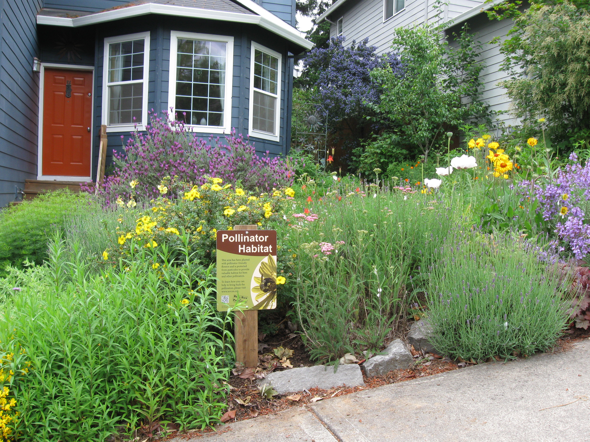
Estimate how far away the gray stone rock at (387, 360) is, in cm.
277.1
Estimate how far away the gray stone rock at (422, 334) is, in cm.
298.2
